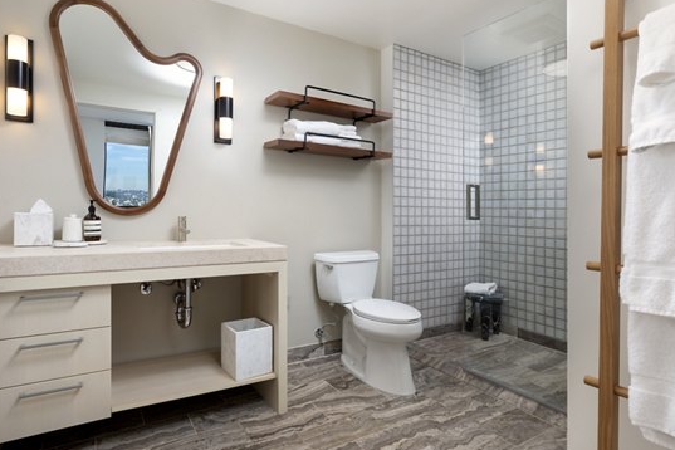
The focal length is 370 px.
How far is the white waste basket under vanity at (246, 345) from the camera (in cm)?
191.1
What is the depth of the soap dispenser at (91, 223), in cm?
191.0
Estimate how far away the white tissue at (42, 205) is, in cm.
178.0
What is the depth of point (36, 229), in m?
1.733
